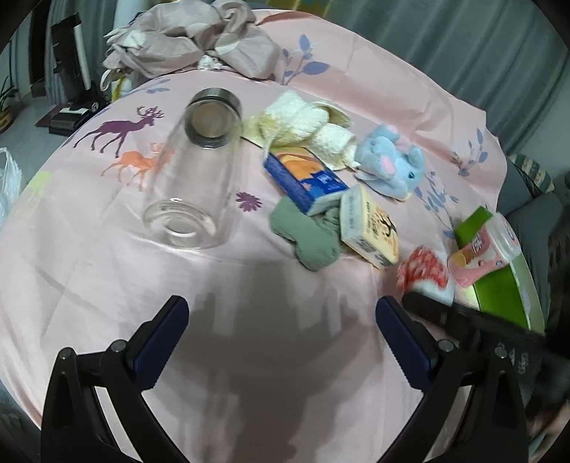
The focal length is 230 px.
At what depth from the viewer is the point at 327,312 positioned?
161mm

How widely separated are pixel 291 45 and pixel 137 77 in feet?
1.209

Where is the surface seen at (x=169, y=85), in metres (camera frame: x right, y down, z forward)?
(-0.191, -0.243, 0.280)

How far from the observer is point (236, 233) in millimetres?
178

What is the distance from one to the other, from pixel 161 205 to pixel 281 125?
14.4cm

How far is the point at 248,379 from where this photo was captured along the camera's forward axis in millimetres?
117

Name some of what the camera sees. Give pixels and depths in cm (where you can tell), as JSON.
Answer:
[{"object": "pink bottle", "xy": [483, 251]}, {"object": "green tray", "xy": [501, 291]}, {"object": "blue plush elephant", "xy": [391, 162], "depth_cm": 23.4}, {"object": "green sock", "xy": [306, 236], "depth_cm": 17.5}, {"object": "cream pack", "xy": [369, 229], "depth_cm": 16.1}, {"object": "blue tissue pack", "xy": [303, 181], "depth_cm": 18.1}]

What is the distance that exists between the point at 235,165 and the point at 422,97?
0.553 metres

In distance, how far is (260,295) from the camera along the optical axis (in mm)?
154

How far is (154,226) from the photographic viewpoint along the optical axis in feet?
0.438

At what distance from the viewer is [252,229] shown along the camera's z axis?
0.605ft

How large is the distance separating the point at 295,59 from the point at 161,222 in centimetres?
49.7

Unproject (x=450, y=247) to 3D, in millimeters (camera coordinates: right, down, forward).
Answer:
(250, 24, 273)

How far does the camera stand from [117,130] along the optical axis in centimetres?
19.0

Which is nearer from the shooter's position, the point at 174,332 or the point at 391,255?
the point at 174,332

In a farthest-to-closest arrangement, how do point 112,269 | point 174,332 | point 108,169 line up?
point 108,169 > point 112,269 > point 174,332

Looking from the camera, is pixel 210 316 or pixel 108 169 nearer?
pixel 210 316

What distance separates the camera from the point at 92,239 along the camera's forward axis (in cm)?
12.5
